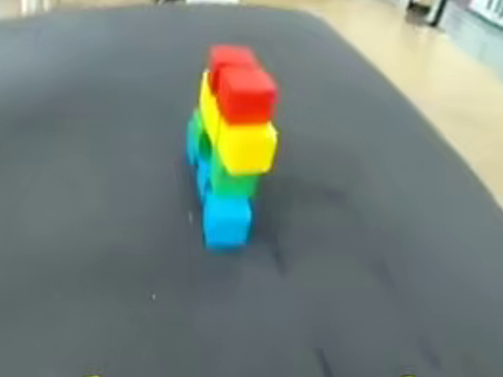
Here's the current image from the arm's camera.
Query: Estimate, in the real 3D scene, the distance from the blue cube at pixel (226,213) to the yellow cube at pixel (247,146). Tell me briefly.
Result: Looks like 54 mm.
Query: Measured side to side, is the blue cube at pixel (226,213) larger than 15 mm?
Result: Yes
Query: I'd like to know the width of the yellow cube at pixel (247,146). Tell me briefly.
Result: 39 mm, roughly.
